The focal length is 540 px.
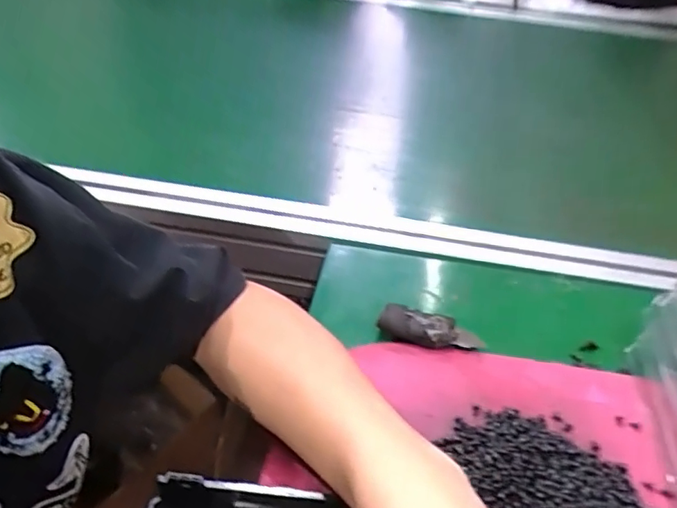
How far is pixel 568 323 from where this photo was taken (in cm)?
39.8

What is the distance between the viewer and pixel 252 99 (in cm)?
114.4

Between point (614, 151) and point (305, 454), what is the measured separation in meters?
1.078

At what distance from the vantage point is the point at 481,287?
425 millimetres

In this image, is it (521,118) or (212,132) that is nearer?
(521,118)

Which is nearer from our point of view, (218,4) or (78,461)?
(78,461)

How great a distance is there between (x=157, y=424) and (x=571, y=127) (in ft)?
3.308

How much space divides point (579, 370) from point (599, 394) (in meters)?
0.021

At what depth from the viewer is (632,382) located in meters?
0.354

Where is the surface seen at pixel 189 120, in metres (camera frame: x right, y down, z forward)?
(-0.362, -0.325, 1.321)

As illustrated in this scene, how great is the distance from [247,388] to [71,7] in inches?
54.93

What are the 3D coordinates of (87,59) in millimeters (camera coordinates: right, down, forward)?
(-649, -504, 1404)

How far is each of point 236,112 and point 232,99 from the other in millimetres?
28

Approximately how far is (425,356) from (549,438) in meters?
0.091

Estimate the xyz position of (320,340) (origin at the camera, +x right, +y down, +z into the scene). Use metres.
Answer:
(-0.010, 0.050, 0.314)

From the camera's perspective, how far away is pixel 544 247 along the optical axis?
1.558 ft

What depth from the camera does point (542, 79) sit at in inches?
37.16

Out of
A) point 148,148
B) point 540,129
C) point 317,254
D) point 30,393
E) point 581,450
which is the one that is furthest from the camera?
point 148,148

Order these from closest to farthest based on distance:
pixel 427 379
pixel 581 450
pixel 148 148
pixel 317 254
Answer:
pixel 581 450 → pixel 427 379 → pixel 317 254 → pixel 148 148

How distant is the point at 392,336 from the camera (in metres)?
0.376

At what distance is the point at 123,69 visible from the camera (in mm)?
1363

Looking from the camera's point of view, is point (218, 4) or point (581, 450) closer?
point (581, 450)

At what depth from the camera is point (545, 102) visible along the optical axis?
3.358 feet
